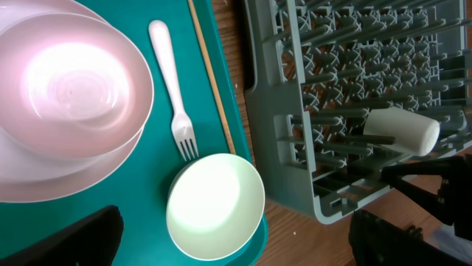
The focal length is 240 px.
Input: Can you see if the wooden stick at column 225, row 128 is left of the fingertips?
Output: Yes
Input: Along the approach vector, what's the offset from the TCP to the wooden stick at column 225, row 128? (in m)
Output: 0.21 metres
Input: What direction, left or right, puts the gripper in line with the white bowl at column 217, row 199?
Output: Left
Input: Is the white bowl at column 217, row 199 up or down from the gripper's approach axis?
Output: Down
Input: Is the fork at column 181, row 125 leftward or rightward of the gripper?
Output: Left
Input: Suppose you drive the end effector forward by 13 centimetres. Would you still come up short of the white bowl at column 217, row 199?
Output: Yes
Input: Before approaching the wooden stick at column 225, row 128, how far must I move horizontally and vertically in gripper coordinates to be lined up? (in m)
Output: Left by 0.01 metres, down by 0.06 metres
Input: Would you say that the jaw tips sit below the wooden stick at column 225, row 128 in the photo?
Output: Yes
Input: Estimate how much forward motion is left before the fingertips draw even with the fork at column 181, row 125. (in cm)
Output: 19 centimetres
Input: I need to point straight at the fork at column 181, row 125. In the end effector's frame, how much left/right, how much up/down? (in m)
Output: Left by 0.07 metres, down by 0.04 metres
